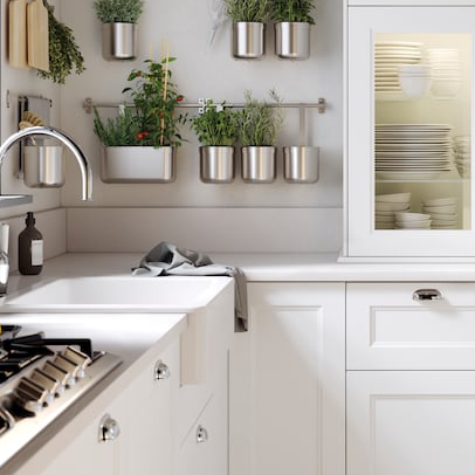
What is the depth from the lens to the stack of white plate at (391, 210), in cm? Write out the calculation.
Edge pixels: (392, 193), (392, 228)
Real size parallel to the image plane ≈ 10.9 cm
Size in the image = 228 − 193 = 35 px
Focal length ≈ 980 px
Depth = focal length × real size ÷ size in the image = 980 × 10.9 ÷ 35 = 305.2 cm
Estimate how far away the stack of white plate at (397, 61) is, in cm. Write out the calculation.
Edge pixels: (398, 41), (398, 93)
Real size parallel to the image plane ≈ 16.2 cm
Size in the image = 93 − 41 = 52 px
Depth = focal length × real size ÷ size in the image = 980 × 16.2 ÷ 52 = 305.3 cm
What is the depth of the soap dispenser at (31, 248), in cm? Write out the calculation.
Edge pixels: (31, 212), (30, 275)
Real size parallel to the image plane ≈ 17.6 cm
Size in the image = √((31 − 30)² + (275 − 212)²) = 63 px
Depth = focal length × real size ÷ size in the image = 980 × 17.6 ÷ 63 = 273.8 cm
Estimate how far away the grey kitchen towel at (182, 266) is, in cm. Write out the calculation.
Edge pixels: (133, 267), (247, 331)
Real size parallel to the image plane ≈ 36.5 cm
Size in the image = √((247 − 133)² + (331 − 267)²) = 131 px
Depth = focal length × real size ÷ size in the image = 980 × 36.5 ÷ 131 = 273.1 cm
